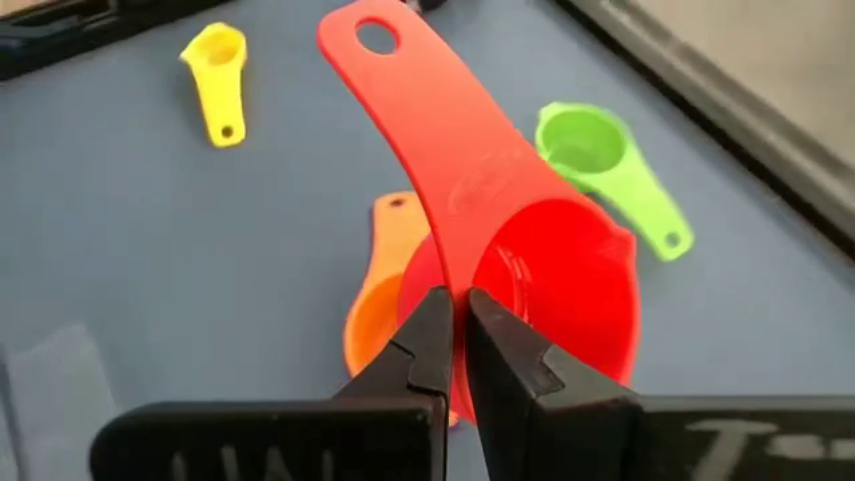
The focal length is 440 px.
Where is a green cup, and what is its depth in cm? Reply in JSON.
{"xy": [583, 138], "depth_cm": 33.1}
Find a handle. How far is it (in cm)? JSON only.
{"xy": [478, 174], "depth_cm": 11.1}
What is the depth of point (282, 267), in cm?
31.2
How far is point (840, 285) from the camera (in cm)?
28.4
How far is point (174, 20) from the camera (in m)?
0.46
